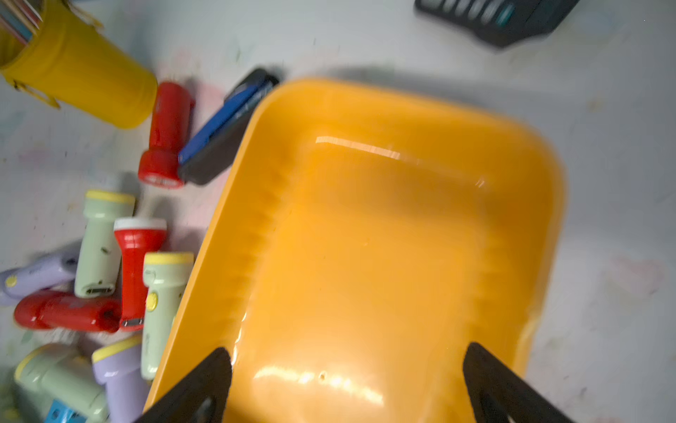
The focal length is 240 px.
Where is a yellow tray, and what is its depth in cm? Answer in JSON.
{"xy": [376, 253], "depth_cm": 24.6}
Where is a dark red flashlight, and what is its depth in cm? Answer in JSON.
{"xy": [174, 103], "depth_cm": 30.5}
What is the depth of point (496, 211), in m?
0.228
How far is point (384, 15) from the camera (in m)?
0.300
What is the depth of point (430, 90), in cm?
27.0
